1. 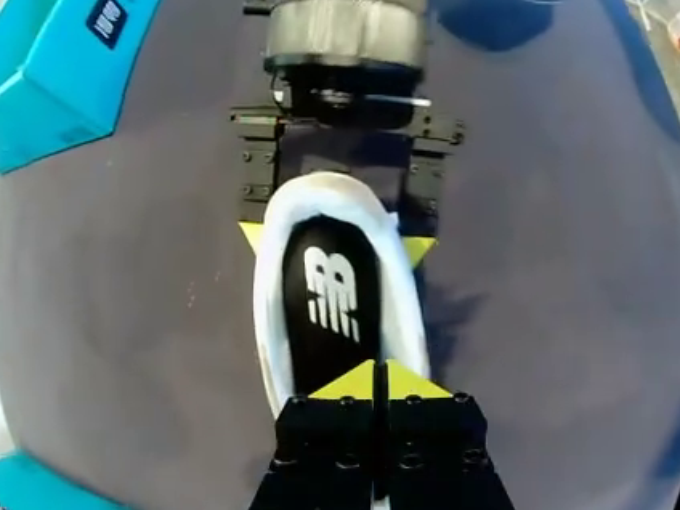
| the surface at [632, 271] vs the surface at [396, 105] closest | surface at [396, 105] |
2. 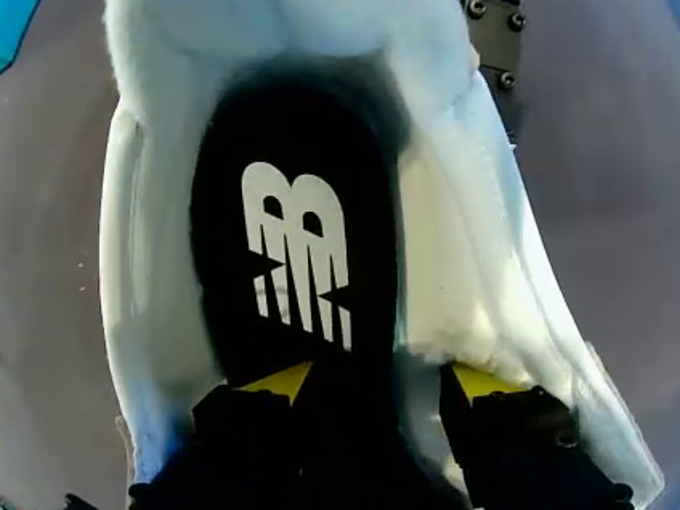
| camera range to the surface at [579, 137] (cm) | 13.5 |
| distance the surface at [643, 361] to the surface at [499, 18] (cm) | 20.5 |
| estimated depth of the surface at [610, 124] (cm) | 13.5 |
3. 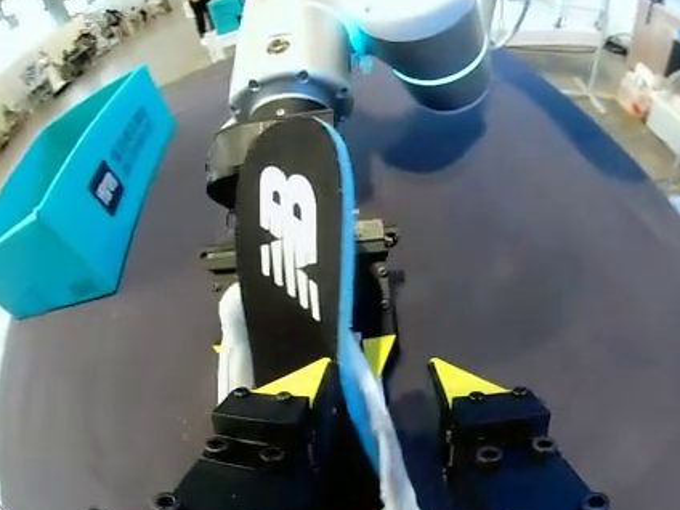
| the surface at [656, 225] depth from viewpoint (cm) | 23.5 |
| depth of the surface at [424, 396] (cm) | 21.7 |
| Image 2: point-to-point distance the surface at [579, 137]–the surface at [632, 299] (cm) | 9.6 |
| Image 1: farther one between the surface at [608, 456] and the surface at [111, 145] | surface at [111, 145] |
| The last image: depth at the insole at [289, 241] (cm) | 13.4 |
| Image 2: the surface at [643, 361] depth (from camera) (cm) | 13.6 |
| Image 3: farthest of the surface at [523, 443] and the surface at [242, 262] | surface at [242, 262] |
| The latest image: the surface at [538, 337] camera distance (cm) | 21.8 |
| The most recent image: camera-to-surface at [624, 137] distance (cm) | 130.4 |
